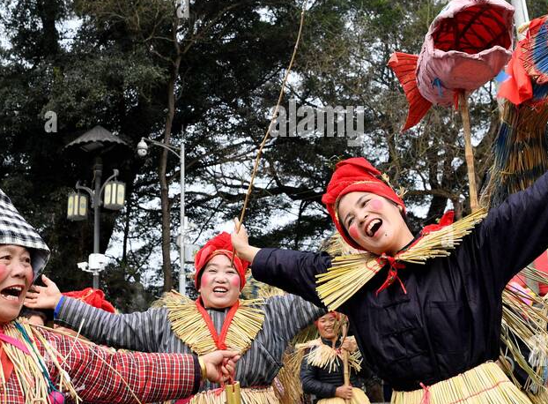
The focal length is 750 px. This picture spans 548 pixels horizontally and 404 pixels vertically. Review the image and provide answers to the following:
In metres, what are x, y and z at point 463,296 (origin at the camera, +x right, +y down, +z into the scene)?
(0.56, 0.28, 2.17)

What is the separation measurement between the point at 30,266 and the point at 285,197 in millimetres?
15852

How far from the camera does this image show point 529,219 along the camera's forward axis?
2.07 meters

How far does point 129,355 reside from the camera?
2.44 meters

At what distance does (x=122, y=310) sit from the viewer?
638 inches

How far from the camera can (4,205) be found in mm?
2371

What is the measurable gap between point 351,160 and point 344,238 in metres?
0.27

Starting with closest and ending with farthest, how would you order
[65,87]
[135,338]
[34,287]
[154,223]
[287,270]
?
[287,270] → [34,287] → [135,338] → [65,87] → [154,223]

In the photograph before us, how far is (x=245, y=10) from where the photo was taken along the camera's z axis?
56.1 ft

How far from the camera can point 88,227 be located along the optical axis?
1623cm

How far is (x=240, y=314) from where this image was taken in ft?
11.7

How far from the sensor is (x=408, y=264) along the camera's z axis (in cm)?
228

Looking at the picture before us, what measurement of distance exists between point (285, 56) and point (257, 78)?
95 centimetres

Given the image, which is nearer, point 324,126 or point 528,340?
point 528,340

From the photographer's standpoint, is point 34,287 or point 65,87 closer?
point 34,287

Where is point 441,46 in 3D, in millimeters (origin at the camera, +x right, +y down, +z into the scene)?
(556, -515, 2430)

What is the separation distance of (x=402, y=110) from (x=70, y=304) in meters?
12.2

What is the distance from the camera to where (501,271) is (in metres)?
2.16

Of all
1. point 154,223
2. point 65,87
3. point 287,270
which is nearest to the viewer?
point 287,270

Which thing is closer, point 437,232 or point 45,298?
point 437,232

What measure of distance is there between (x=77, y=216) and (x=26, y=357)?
10022mm

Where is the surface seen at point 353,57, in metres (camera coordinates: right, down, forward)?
(1.68, -3.03, 15.54)

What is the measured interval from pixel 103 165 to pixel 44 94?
87.8 inches
